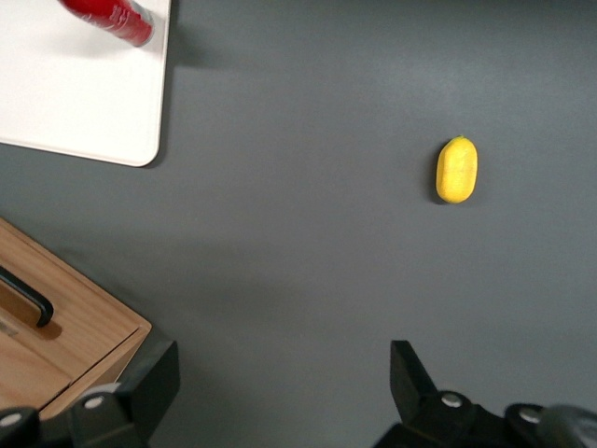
The surface at (374,249) lies at a distance from the coke bottle located at (109,20) of about 45.3 cm.
The surface at (376,192) appears at a camera distance of 52.2 cm.
The surface at (437,195) appears at a camera distance of 51.5 cm.
Between the coke bottle located at (109,20) and the tray located at (75,104), the one that comes first in depth is the coke bottle.
